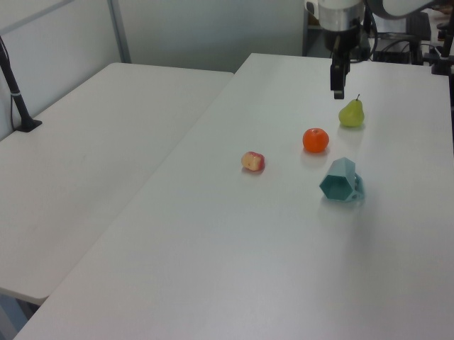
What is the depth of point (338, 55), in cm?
89.4
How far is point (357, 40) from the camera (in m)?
0.88
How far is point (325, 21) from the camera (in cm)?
84.2
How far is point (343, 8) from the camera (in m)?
0.81
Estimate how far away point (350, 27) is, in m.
0.84
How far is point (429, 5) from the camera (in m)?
0.72
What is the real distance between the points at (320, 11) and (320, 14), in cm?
0.6
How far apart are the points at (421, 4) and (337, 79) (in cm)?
22.9
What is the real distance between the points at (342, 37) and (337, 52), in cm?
3.6
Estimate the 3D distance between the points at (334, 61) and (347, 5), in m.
0.13
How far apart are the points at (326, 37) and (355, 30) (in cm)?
5.8
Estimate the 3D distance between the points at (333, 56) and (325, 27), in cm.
8.6
